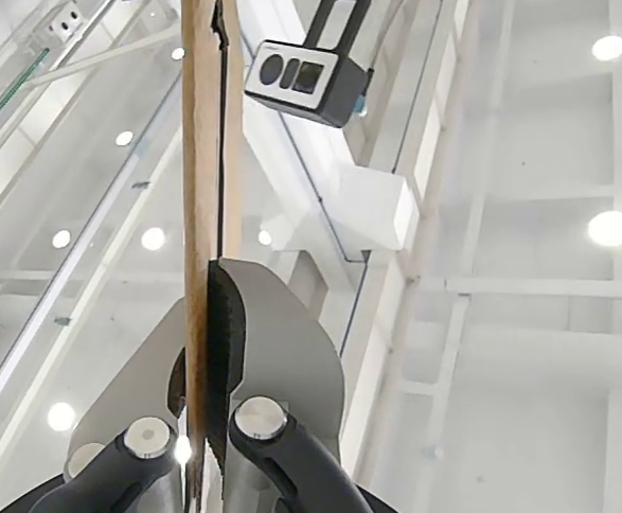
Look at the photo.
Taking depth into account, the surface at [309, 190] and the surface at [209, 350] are 358.9 centimeters apart.
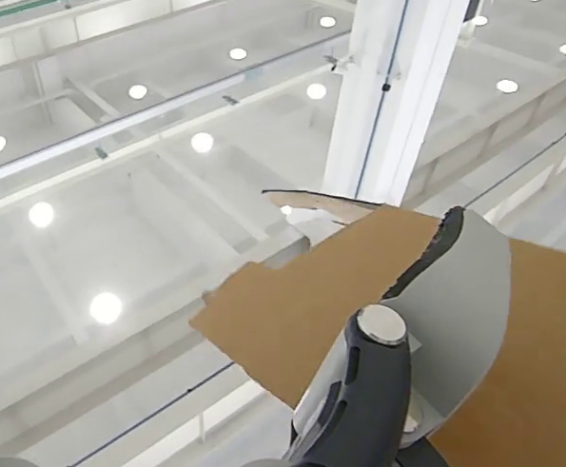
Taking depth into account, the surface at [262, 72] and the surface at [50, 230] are 280.1 centimeters apart.
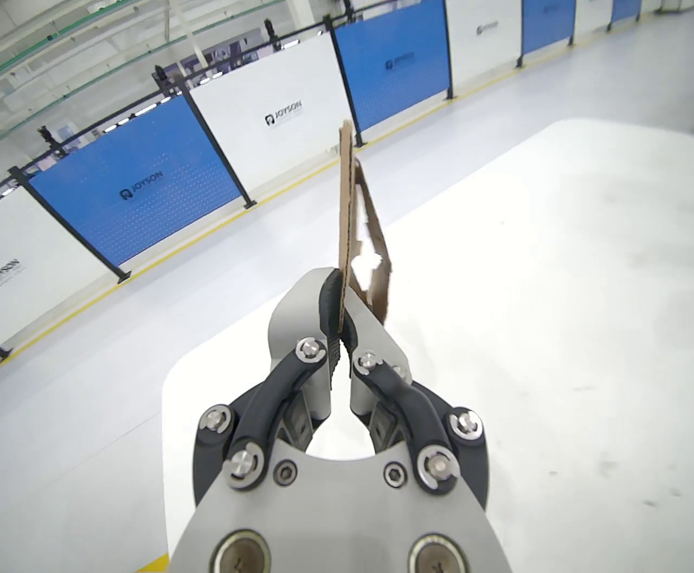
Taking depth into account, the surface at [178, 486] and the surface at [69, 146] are 301.4 centimeters apart.
